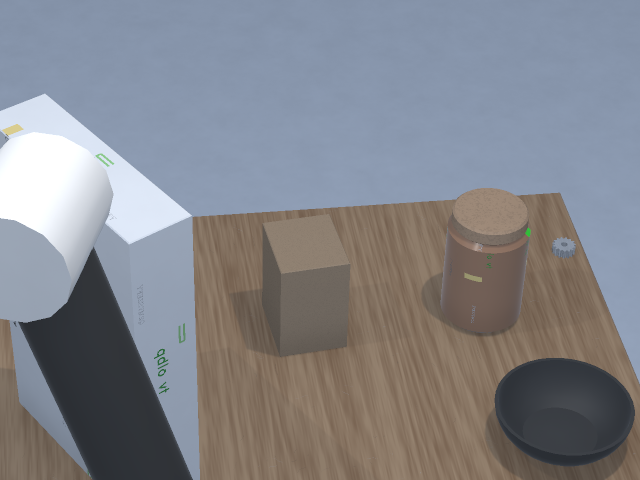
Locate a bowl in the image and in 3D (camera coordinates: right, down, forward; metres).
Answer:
(564,411), at (0.212, 0.149, 1.457)

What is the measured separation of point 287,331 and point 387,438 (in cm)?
13.7

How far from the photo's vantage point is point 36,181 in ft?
3.194

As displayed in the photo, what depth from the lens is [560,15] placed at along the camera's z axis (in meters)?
3.470

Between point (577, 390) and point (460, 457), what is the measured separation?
0.126 m

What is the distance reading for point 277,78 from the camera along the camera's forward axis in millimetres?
3259

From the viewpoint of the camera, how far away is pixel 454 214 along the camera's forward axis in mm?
1487

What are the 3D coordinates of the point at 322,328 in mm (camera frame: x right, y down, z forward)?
(2, 79, 1499)

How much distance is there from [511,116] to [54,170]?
2257 millimetres

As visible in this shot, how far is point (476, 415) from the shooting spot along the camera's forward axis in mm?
1456

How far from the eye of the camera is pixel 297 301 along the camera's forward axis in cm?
147.2

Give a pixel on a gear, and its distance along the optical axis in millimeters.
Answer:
(563, 247), 1628 millimeters

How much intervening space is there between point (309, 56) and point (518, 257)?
1882 millimetres

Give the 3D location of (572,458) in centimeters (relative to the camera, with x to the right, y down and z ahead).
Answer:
(20.6, 17.8, 137.2)

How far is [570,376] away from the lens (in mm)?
1463

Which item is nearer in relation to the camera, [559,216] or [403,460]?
[403,460]

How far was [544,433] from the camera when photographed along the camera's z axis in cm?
143.5
